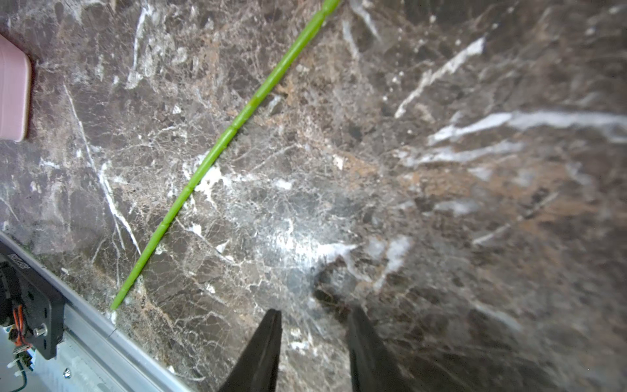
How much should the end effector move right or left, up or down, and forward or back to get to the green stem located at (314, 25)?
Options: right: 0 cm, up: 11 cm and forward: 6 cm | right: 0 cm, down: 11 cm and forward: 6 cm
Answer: right: 0 cm, up: 11 cm and forward: 6 cm
